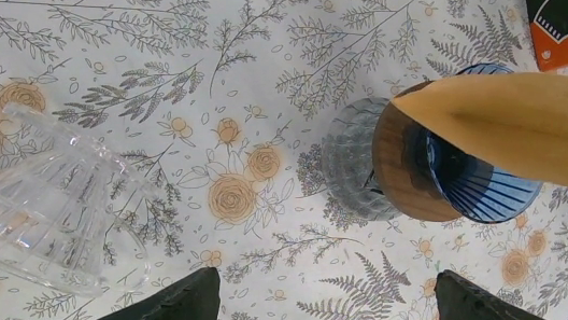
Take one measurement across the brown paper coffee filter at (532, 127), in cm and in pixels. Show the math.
Physical size ≈ 4.0 cm
Edge pixels: (522, 176), (545, 75)
Size in the image = √((545 - 522)² + (176 - 75)²) = 104 px
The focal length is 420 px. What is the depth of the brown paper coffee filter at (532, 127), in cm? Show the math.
Distance from the camera = focal length · physical size / size in the image = 420 · 4.0 / 104 = 16.2 cm
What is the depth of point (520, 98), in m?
0.162
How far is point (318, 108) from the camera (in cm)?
37.5
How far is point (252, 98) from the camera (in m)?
0.352
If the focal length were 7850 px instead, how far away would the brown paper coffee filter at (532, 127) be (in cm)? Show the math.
Distance from the camera = focal length · physical size / size in the image = 7850 · 4.0 / 104 = 301.9 cm
